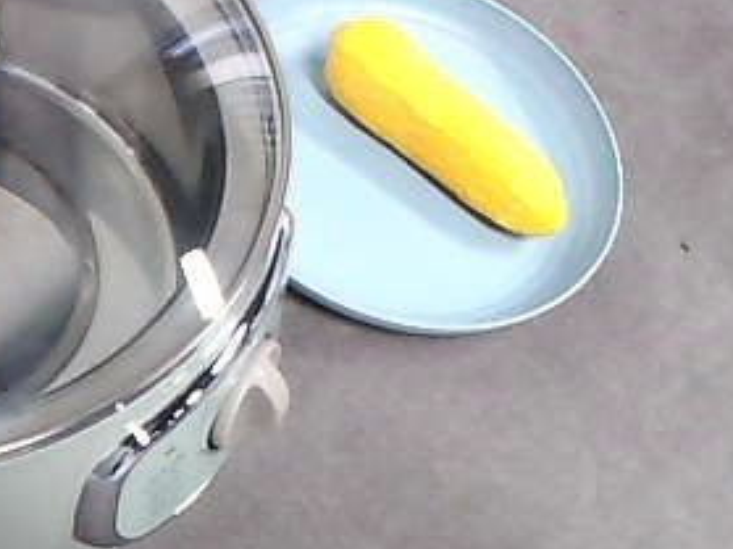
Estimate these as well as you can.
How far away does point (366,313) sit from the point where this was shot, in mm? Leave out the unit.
494
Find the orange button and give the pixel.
not found
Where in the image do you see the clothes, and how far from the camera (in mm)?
not in frame
